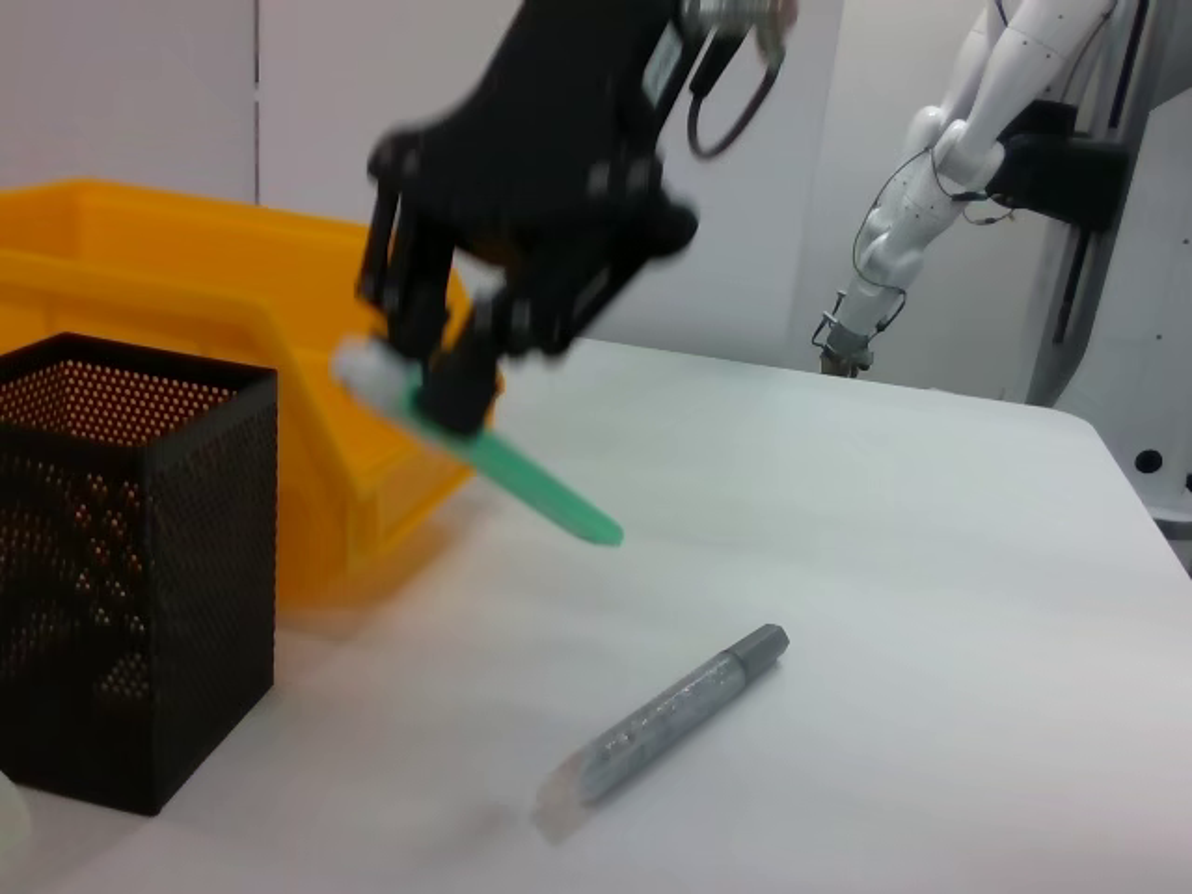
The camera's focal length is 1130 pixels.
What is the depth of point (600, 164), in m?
0.278
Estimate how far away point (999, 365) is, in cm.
233.9
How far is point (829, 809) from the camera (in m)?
0.343
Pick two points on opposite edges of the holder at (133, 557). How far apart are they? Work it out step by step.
True size ≈ 13.5 cm
Edge pixels: (138, 347), (138, 812)
Apparent size = 812 - 347 = 465 px
